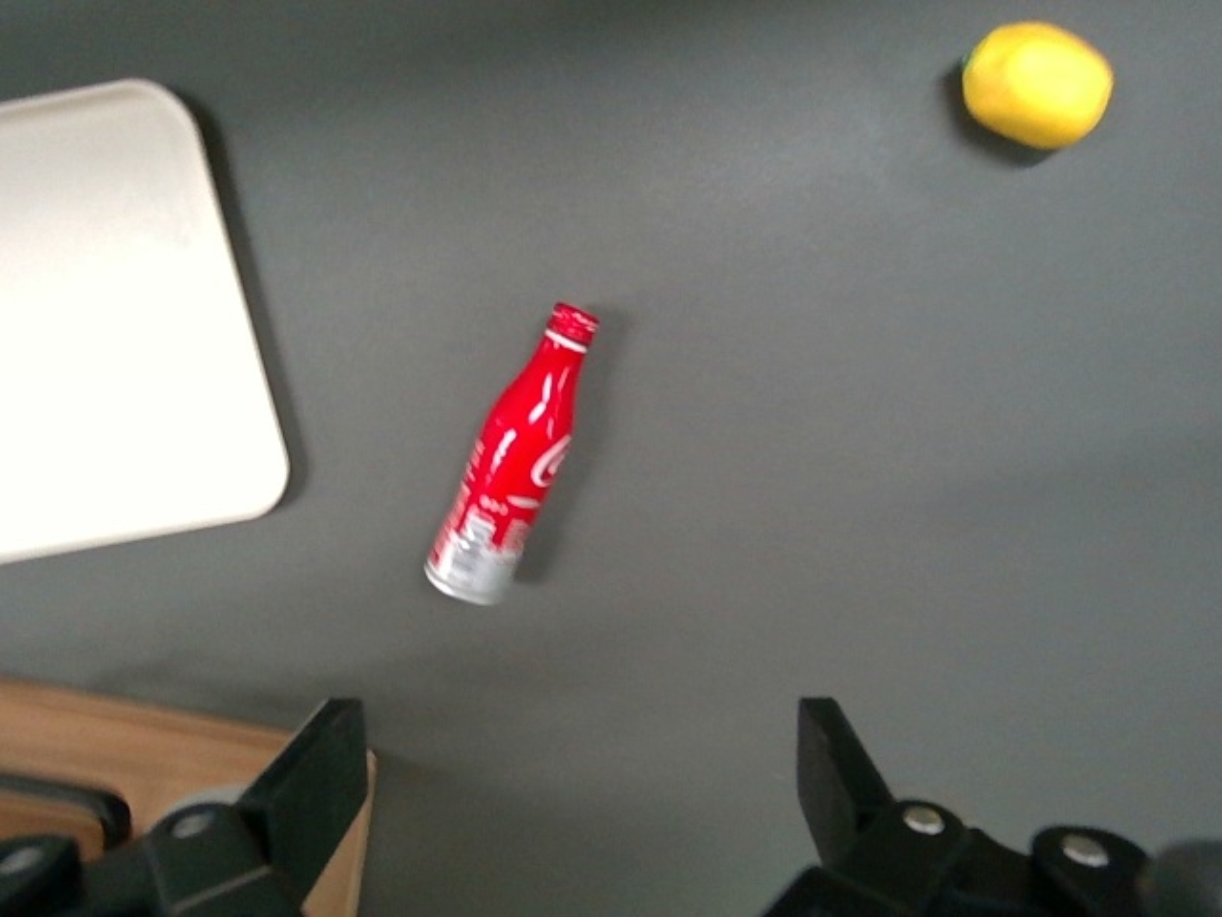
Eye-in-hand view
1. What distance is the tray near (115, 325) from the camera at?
17.9 in
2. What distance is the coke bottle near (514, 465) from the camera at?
16.8 in
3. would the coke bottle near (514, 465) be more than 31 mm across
yep
